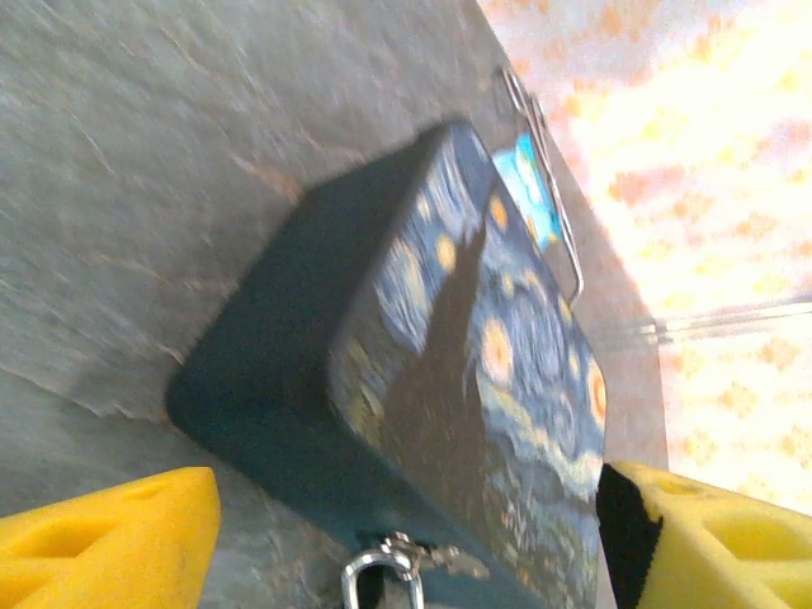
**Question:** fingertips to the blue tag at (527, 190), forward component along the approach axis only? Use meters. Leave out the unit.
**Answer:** 0.322

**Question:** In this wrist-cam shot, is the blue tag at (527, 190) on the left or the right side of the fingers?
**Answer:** right

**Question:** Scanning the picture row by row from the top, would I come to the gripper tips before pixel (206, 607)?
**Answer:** yes

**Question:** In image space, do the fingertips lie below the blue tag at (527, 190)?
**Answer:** yes

